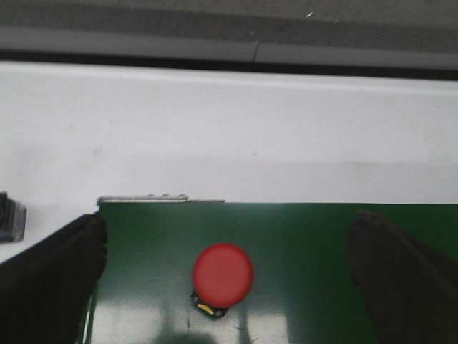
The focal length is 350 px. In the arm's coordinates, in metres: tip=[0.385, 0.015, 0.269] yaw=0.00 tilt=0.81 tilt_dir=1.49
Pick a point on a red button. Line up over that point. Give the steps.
Red button: at (223, 275)
Going straight down, the gripper lands at: (205, 293)
Error right in the picture ≈ 0.012 m
Error up in the picture ≈ 0.012 m
Picture right, in the arm's axes = (cos(yaw), sin(yaw)) = (cos(0.00), sin(0.00)) = (1.000, 0.000)
Picture up, in the arm's axes = (-sin(yaw), cos(yaw)) = (0.000, 1.000)
Move = error right · picture right + error up · picture up = 0.012 · (1.000, 0.000) + 0.012 · (0.000, 1.000) = (0.012, 0.012) m
Goal = tip + move = (0.385, 0.015) + (0.012, 0.012) = (0.397, 0.027) m
Length of the move = √(0.012² + 0.012²) = 0.017 m
Lined up already (within 0.02 m)? 0.017 < 0.02, so yes
